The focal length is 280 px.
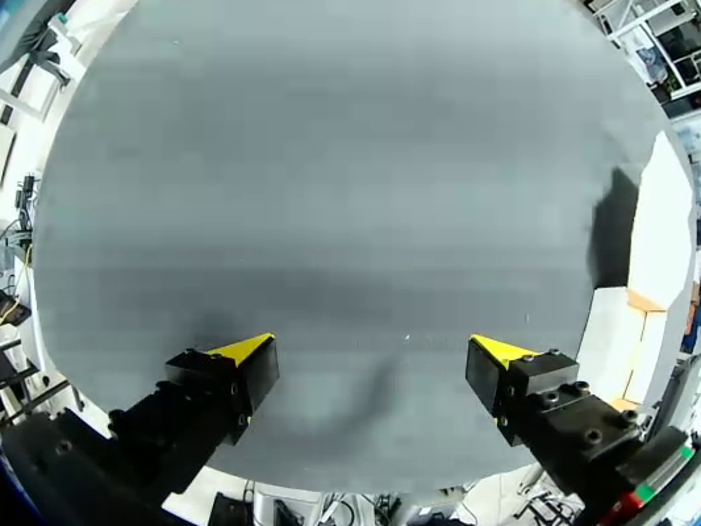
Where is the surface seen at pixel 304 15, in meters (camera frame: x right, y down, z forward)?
(-0.041, -0.190, 0.149)

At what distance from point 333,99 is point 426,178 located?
8.1cm

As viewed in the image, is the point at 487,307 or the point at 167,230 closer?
the point at 167,230

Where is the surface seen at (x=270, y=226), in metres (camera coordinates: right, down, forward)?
(-0.048, -0.021, 0.158)

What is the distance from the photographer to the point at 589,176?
0.189 m

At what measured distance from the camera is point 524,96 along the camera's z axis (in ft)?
0.575

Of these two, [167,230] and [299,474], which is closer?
[167,230]

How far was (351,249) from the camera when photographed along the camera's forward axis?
0.541 feet

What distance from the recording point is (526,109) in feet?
0.577

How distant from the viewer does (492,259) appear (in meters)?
0.177

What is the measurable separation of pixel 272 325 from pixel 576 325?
0.262 meters

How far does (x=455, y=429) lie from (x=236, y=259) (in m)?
0.205

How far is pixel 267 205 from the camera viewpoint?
0.157 m

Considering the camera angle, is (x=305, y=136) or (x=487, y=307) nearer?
(x=305, y=136)

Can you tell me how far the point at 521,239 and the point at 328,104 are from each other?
0.554 feet

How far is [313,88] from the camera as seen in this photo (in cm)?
15.5

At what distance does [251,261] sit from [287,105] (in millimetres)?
100

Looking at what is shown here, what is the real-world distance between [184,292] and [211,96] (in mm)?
131

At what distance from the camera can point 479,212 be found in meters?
0.174

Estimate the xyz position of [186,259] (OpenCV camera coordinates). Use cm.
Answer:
(-10.3, 0.0, 15.3)

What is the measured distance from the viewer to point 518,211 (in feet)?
0.584
